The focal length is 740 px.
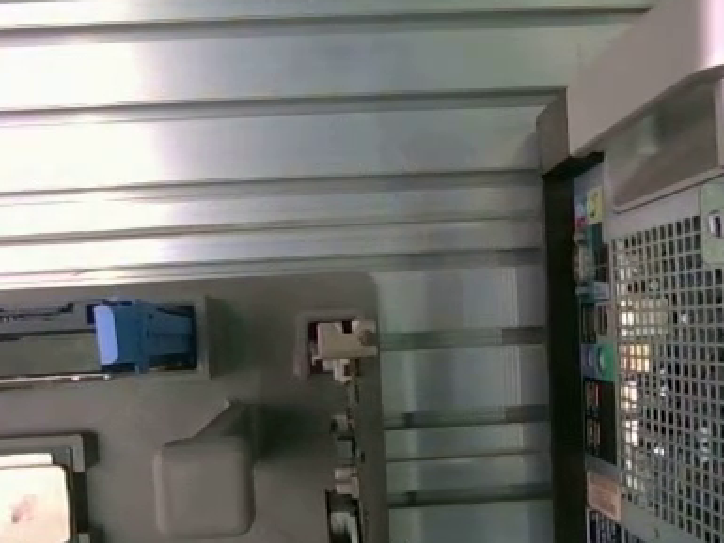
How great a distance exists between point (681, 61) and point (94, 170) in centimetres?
26.7

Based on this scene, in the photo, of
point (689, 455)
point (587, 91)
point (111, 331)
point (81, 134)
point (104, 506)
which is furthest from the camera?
point (81, 134)

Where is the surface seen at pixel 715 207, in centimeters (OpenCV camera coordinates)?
(10.5, -1.9, 22.6)

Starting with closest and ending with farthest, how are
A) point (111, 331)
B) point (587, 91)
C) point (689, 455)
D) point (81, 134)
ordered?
point (111, 331), point (689, 455), point (587, 91), point (81, 134)

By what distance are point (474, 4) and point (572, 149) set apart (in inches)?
4.15

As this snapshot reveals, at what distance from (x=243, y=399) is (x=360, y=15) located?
0.199 meters

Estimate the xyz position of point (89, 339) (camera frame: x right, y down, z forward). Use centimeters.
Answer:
(-7.8, 1.9, 20.9)

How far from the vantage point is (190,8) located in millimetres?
379

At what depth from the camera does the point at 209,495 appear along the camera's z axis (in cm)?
21.7

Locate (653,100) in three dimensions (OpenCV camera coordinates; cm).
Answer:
(9.5, -5.5, 25.0)

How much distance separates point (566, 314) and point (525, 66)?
4.97 inches

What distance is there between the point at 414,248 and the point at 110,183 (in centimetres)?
15.5

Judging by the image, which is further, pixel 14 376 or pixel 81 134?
pixel 81 134

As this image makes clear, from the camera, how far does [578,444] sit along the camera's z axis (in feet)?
1.162

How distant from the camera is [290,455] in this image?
0.359m

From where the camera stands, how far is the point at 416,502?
0.366 m

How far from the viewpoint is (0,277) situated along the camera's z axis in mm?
364

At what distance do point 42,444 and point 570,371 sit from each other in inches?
10.03

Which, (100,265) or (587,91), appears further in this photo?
(100,265)

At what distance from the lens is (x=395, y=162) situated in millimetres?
378

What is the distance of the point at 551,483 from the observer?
356 millimetres

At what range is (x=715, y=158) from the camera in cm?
22.9

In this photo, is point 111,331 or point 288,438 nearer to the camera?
point 111,331
